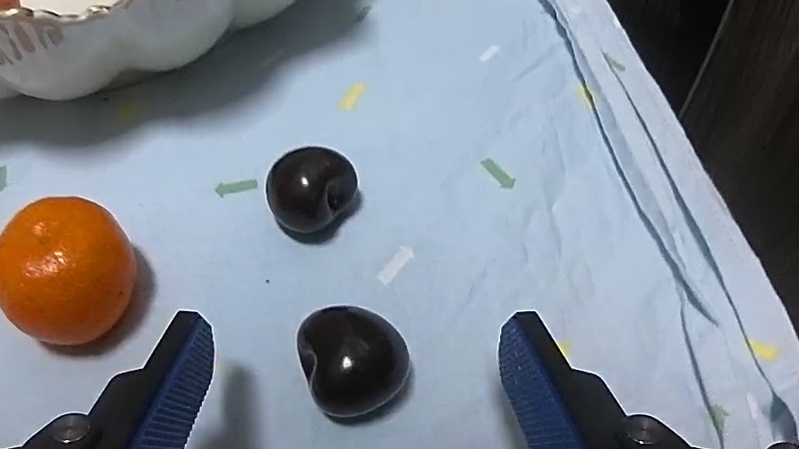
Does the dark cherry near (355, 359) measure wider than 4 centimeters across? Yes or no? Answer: No
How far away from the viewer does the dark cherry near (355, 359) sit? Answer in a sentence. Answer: The depth is 12 centimeters.
